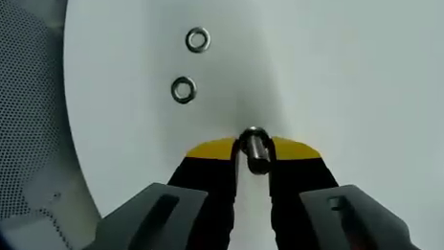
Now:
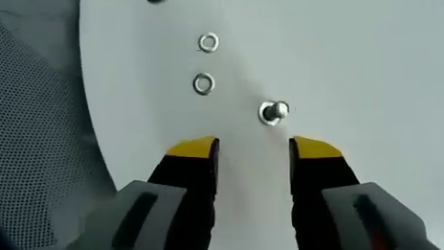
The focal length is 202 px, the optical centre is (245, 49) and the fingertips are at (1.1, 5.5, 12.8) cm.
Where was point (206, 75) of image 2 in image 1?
[188, 80]
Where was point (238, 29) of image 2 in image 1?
[237, 28]
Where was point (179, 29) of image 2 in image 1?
[168, 17]
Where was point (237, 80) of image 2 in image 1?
[223, 93]
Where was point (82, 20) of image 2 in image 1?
out of view
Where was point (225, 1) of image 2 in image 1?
out of view
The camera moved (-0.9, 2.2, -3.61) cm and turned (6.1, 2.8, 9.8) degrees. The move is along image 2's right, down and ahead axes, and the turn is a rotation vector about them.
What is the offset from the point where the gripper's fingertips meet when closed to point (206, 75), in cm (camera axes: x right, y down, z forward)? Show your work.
In image 1: (188, 80)
Lens distortion: small
Without the rotation = (188, 80) rotated by (-6.1, -2.8, -9.8) degrees = (184, 114)
Shift in y = 114 - 75 = 39 px
Pixels from centre = 114 - 49 = 65 px
Depth = (focal length * move down - pixels from centre * move ahead) / shift = (202 * 2.2 - 65 * (-3.61)) / 39 = (444.4 - (-234.65)) / 39 = 679.05 / 39 = 17.4 cm
Right of the camera = (x - centre x) * depth / focal length = (206 - 245) * 17.4 / 202 = -3.4 cm
Down from the camera = (y - centre y) * depth / focal length = (75 - 49) * 17.4 / 202 = 2.2 cm
Offset = (right, down, depth) - fingertips = (-3.4, 2.2, 17.4) - (1.1, 5.5, 12.8) = (-4.5, -3.3, 4.6) cm
Between the fingers? no
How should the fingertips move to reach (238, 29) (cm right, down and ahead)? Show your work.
In image 1: (237, 28)
Lens distortion: small
Without the rotation = (237, 28) rotated by (-6.1, -2.8, -9.8) degrees = (226, 52)
Shift in y = 52 - 29 = 23 px
Pixels from centre = 52 - 49 = 3 px
Depth = (focal length * move down - pixels from centre * move ahead) / shift = (202 * 2.2 - 3 * (-3.61)) / 23 = (444.4 - (-10.83)) / 23 = 455.23 / 23 = 19.8 cm
Right of the camera = (x - centre x) * depth / focal length = (238 - 245) * 19.8 / 202 = -0.7 cm
Down from the camera = (y - centre y) * depth / focal length = (29 - 49) * 19.8 / 202 = -2.0 cm
Offset = (right, down, depth) - fingertips = (-0.7, -2.0, 19.8) - (1.1, 5.5, 12.8) = (-1.8, -7.5, 7.0) cm
Between the fingers? no
